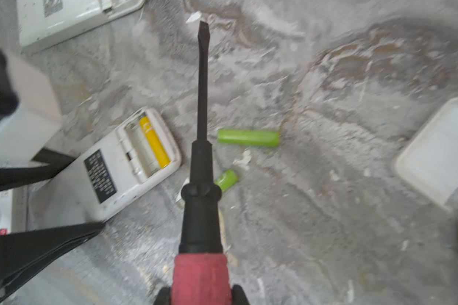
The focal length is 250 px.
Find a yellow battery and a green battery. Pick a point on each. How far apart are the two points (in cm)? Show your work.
Yellow battery: at (163, 160), depth ≈ 18.0 cm
Green battery: at (266, 138), depth ≈ 16.9 cm
Offset in the image plane ≈ 7.3 cm
Depth offset = 18.0 − 16.9 = 1.1 cm
Straight-line distance = √(offset in the image plane² + depth offset²) = √(7.3² + 1.1²) = 7.4 cm
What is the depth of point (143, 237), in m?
0.20
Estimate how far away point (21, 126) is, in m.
0.09
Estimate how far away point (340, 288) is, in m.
0.16
